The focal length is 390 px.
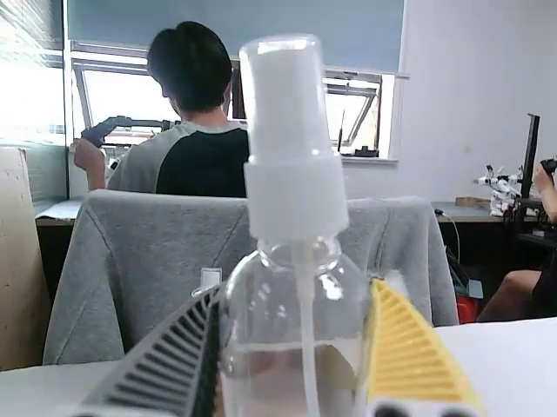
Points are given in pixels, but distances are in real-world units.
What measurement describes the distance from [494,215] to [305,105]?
249.4 cm

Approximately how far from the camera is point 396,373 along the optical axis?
0.085 meters

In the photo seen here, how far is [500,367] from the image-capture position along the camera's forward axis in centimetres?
47.4

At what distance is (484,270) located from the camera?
2286 millimetres

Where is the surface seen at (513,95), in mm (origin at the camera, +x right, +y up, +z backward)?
(1725, 845, -2897)

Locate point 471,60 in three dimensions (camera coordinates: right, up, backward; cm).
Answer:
(136.0, 106.1, -279.3)

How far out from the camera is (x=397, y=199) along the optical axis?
547 millimetres

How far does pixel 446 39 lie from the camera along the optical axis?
8.956 feet

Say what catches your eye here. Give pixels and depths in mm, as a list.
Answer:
- bottle (291, 348): 96 mm

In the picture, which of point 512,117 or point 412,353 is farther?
point 512,117

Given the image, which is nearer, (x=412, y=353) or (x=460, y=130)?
(x=412, y=353)

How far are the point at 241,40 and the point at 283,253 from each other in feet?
8.139

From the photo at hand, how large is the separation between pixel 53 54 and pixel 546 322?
232.6cm

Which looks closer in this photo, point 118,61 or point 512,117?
point 118,61

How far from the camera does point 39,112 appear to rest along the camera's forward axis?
1.800 metres

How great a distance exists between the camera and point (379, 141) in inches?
109.71

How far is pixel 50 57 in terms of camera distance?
6.494 ft

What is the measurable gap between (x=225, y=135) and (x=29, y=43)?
4.690 feet
